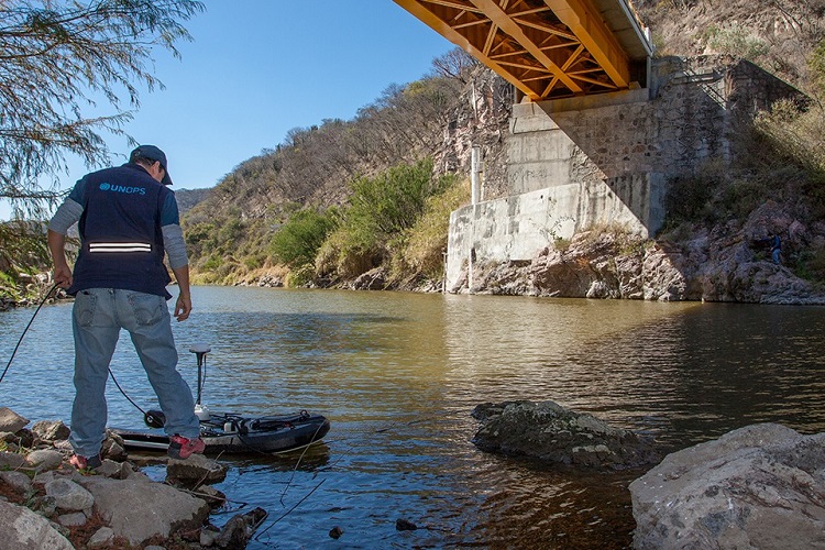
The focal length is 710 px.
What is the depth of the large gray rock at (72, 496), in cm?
281.4
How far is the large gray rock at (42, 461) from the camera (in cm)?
331.1
